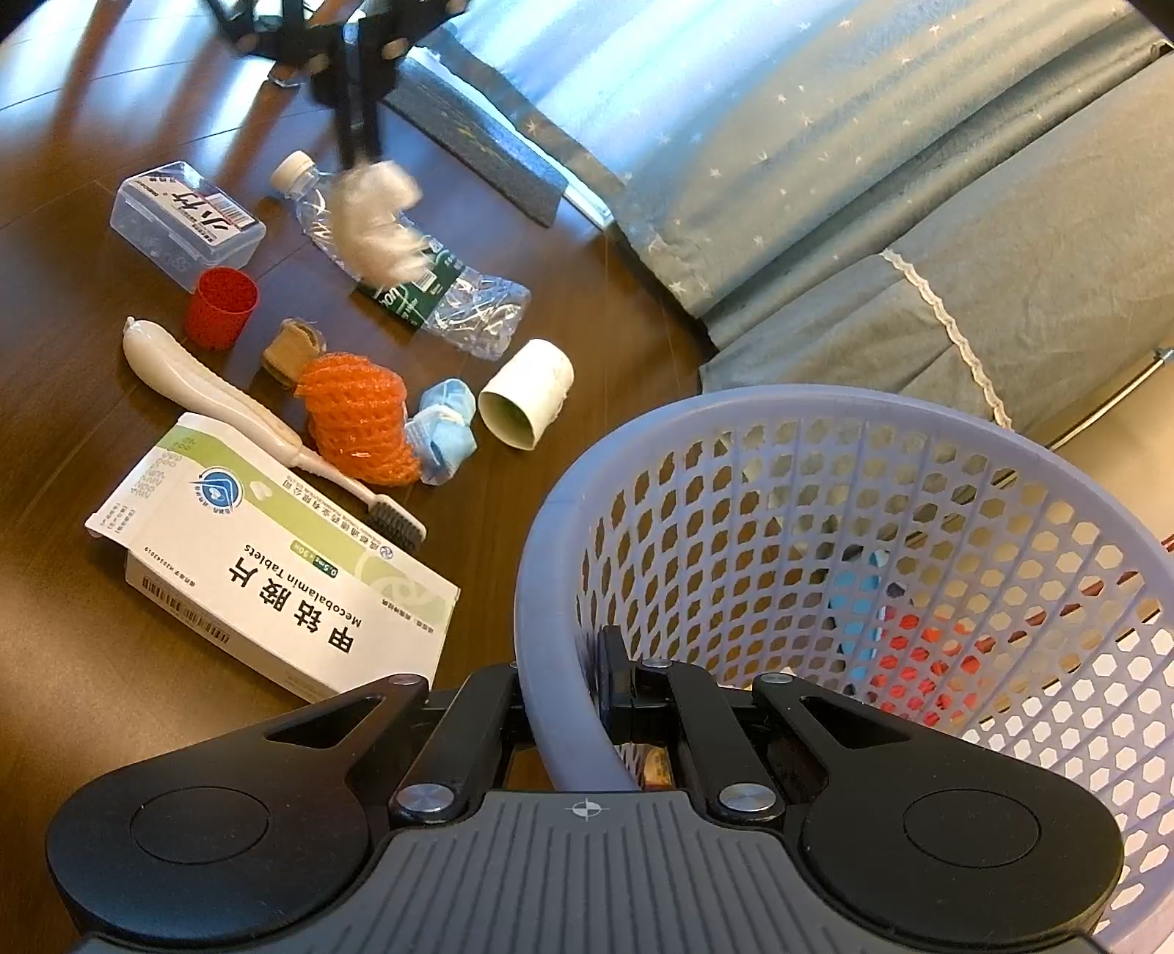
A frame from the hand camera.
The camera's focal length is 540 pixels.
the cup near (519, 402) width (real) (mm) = 56
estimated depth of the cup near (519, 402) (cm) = 38
